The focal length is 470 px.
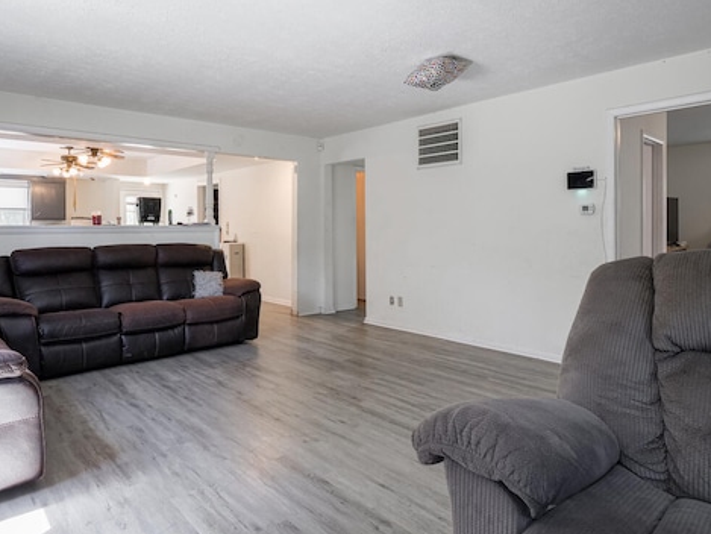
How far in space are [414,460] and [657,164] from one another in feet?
14.7

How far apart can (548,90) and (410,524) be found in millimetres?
3699

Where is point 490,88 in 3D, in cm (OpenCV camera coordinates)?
(122, -162, 418)

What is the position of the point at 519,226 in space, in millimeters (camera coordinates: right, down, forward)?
(1528, -390, 4451)

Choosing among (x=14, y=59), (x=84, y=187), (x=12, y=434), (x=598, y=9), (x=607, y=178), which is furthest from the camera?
(x=84, y=187)

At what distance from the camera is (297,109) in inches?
190

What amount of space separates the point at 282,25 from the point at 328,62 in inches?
28.1

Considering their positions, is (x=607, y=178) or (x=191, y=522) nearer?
(x=191, y=522)

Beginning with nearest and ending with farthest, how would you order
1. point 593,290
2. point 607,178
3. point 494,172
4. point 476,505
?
point 476,505 → point 593,290 → point 607,178 → point 494,172

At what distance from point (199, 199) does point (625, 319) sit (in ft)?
28.1

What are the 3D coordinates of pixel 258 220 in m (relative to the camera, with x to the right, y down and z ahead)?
(-1.61, -0.78, 7.65)

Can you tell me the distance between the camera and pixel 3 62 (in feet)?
10.8

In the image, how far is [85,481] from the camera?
2247 mm

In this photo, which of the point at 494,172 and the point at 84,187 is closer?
the point at 494,172

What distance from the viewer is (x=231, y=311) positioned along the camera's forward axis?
4.64 metres

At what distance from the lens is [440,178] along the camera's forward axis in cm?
504

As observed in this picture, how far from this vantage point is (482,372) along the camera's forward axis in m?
3.93

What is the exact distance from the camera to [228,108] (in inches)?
186

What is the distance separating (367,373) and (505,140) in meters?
2.53

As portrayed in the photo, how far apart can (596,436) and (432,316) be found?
3.92 m

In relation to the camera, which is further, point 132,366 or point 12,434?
point 132,366

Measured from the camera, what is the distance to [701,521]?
3.79 ft

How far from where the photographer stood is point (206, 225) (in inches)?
220
